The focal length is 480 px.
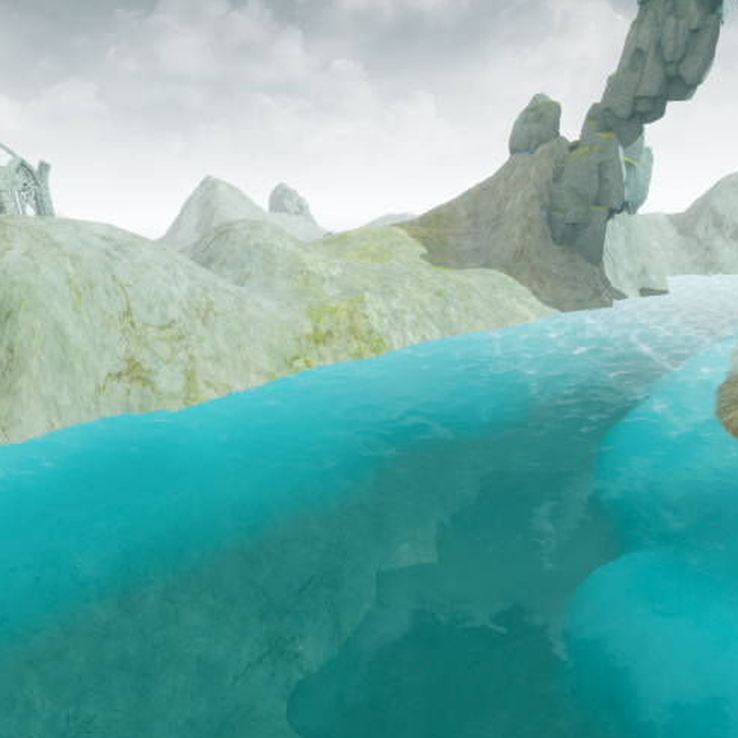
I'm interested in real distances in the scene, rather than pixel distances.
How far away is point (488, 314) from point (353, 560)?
23008mm

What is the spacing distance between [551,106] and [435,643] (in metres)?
51.0

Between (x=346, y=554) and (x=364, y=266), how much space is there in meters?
24.5

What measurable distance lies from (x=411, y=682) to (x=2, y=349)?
20.8 m

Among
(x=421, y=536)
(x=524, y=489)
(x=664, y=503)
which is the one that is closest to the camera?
(x=664, y=503)

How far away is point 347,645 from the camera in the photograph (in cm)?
1779

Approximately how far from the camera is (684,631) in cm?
1203

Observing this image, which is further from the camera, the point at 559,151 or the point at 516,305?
the point at 559,151

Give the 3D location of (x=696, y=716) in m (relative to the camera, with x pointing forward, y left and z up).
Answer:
(10.82, -7.39, -7.86)

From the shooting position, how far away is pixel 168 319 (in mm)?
24459

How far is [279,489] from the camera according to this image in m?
21.2

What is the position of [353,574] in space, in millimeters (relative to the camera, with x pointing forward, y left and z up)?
(19362, 625, -8372)

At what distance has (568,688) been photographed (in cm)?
1317

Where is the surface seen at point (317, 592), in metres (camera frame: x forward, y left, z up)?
(18.94, 2.06, -8.93)

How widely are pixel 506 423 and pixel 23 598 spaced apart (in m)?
24.9

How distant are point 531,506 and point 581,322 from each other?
20.5 meters

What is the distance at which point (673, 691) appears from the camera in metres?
11.4

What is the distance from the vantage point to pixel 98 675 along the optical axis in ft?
50.0

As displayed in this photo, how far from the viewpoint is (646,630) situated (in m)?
12.8

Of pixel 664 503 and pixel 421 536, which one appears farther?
pixel 421 536

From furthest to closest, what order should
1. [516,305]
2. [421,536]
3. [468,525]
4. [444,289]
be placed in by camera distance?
1. [516,305]
2. [444,289]
3. [468,525]
4. [421,536]

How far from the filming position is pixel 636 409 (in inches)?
1038

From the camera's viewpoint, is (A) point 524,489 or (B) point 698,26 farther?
(B) point 698,26
